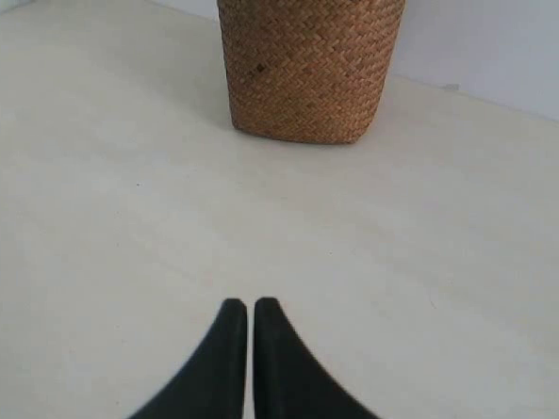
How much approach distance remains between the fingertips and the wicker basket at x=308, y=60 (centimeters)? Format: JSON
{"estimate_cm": 41.3}
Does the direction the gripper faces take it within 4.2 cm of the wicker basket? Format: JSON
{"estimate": false}
